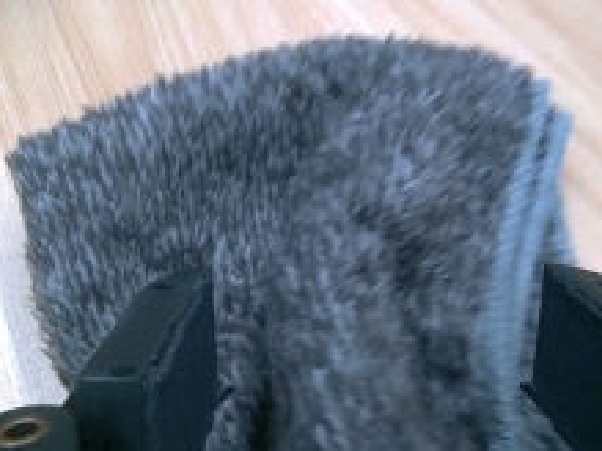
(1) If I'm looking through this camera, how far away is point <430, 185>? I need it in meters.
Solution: Close to 0.158 m.
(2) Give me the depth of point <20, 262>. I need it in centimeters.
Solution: Estimated at 14.7 cm.
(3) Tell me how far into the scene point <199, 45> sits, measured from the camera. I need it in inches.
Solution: That's 7.5 in.
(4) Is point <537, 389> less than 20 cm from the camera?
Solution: Yep.
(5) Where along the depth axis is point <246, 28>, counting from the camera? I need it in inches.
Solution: 7.7 in.
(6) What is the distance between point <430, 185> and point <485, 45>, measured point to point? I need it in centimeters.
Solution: Roughly 7.0 cm in a straight line.
